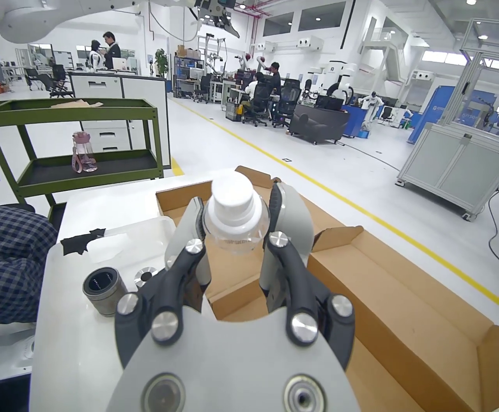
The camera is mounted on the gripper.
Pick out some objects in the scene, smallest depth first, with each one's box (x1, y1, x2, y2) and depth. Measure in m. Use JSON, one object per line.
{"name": "silver metal ring", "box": [284, 375, 326, 412], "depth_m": 0.045}
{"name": "white plastic tray", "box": [30, 217, 175, 412], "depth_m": 0.239}
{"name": "metal cylindrical bearing", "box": [83, 267, 127, 317], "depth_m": 0.311}
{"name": "metal cylindrical bearing", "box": [134, 267, 158, 289], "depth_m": 0.321}
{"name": "green utility cart", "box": [0, 99, 163, 229], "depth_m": 0.895}
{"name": "pink water bottle", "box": [72, 131, 97, 173], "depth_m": 1.013}
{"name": "black office chair", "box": [52, 64, 70, 91], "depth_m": 3.856}
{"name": "black office chair", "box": [272, 79, 301, 128], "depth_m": 4.238}
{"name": "black office chair", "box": [241, 81, 271, 127], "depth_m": 4.411}
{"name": "cardboard box", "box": [176, 45, 187, 57], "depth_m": 5.630}
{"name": "green potted plant", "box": [155, 49, 168, 78], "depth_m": 5.712}
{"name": "black office chair", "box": [195, 73, 212, 104], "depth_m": 5.917}
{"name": "black office chair", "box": [380, 107, 393, 124], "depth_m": 6.349}

